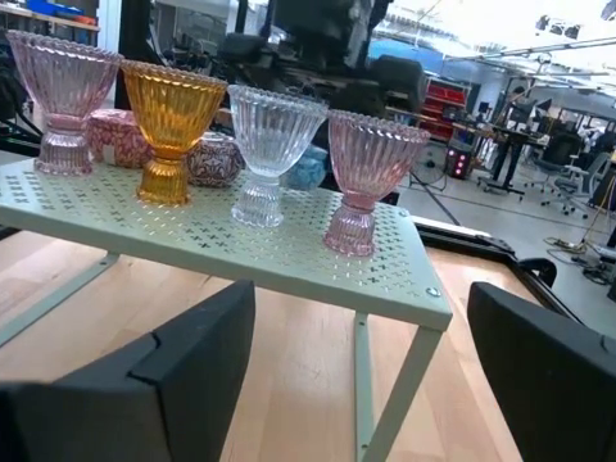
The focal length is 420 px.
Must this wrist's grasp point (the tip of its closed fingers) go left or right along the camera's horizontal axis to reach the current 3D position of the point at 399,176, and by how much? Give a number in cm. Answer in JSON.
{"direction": "right", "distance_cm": 4.4}

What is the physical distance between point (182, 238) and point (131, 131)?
14.4cm

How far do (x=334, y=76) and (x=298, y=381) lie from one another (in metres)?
0.268

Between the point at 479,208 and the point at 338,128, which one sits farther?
the point at 479,208

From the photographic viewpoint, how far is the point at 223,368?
0.083 metres

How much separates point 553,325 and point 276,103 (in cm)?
21.2

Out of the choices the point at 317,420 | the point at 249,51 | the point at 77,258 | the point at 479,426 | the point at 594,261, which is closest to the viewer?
the point at 317,420

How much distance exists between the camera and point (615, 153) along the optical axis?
3.806 m

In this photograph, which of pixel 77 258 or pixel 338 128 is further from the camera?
pixel 77 258

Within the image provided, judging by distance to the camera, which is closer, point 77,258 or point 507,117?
point 77,258

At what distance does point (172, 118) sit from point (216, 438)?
23.1 cm

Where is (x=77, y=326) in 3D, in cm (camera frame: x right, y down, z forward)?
(-19.7, 8.2, 36.4)

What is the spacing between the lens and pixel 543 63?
3.861m

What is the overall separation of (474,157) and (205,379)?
474.3 centimetres

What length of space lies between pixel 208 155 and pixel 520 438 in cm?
31.4

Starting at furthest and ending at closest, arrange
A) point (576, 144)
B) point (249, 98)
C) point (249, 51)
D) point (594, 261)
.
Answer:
point (576, 144) → point (594, 261) → point (249, 51) → point (249, 98)

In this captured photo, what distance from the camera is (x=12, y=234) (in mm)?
491

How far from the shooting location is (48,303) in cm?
38.3

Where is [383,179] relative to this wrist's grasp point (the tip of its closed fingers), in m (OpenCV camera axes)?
(0.032, -0.052, 0.153)

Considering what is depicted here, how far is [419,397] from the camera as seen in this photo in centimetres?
37.0

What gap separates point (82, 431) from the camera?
0.145ft

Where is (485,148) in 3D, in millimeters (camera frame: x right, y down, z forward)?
(1986, -924, 4536)

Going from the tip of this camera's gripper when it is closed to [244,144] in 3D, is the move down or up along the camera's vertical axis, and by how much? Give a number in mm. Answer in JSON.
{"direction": "up", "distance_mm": 76}

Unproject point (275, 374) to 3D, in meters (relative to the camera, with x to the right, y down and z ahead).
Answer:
(-0.027, 0.123, 0.358)

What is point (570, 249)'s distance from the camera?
3.764m

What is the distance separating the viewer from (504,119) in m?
4.086

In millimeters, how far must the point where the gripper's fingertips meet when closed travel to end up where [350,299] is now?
130
